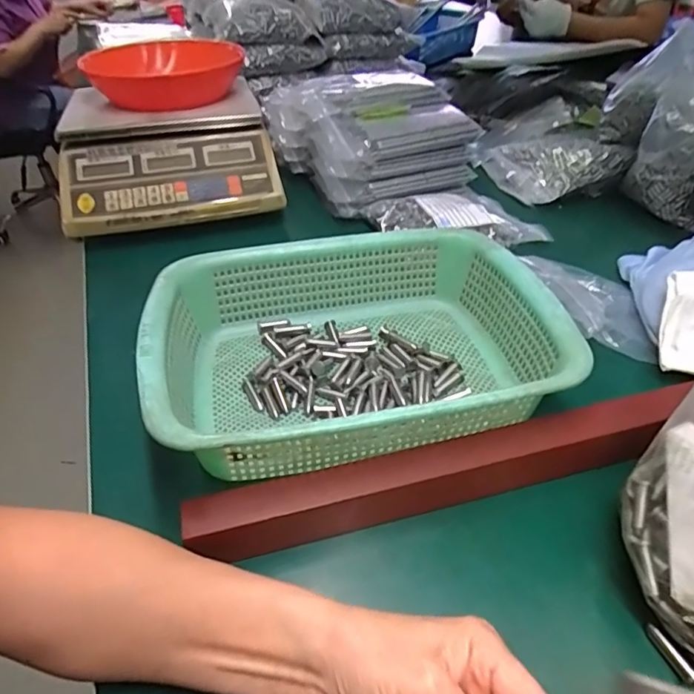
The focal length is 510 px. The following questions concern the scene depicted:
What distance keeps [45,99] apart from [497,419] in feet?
6.094

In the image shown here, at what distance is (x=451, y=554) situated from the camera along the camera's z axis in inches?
12.54

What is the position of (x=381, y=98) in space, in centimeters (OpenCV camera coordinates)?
(4.4, -31.4, 64.8)

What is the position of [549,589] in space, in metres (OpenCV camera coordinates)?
(0.120, 0.144, 0.304)

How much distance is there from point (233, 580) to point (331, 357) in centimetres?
22.7

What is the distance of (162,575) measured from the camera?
0.257 metres

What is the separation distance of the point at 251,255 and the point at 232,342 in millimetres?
80

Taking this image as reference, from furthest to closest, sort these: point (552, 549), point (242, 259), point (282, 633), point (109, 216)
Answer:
point (109, 216), point (242, 259), point (552, 549), point (282, 633)

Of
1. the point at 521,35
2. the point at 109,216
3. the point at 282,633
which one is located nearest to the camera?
the point at 282,633

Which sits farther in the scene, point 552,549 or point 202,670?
point 552,549

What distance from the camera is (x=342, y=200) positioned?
63.7 centimetres

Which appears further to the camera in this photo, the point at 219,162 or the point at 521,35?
the point at 521,35

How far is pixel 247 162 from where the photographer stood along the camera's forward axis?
638 millimetres

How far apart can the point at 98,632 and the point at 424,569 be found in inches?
7.07

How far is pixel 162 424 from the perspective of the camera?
29.0 centimetres

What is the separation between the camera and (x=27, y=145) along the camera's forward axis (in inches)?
72.16

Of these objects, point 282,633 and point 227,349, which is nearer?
point 282,633

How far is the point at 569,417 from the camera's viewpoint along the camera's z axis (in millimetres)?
350

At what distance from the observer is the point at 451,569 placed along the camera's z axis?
0.313 meters

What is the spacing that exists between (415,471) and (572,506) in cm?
11.2

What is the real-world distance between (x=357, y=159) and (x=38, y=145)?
167.9 centimetres

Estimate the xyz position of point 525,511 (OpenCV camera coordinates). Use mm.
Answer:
(117, 108, 337)

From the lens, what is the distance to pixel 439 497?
334mm
